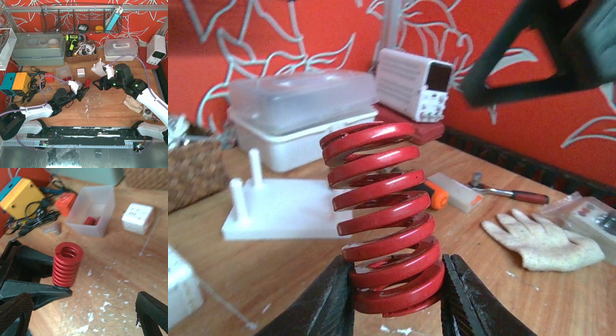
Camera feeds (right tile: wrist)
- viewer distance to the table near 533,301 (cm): 31.8
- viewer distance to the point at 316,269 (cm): 31.6
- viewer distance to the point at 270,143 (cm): 44.1
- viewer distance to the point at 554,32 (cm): 14.0
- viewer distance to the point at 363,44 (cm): 74.1
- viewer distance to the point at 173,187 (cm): 33.9
